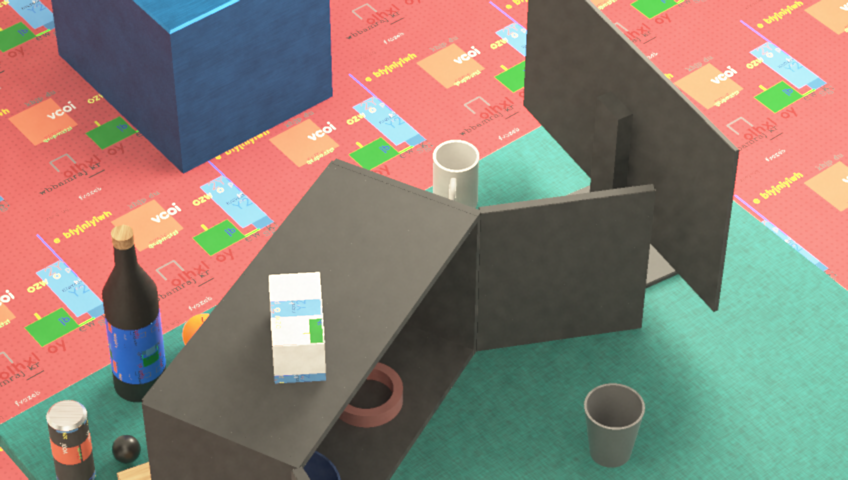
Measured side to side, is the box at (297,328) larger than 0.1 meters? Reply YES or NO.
NO.

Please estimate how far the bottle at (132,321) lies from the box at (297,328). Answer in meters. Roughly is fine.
0.3

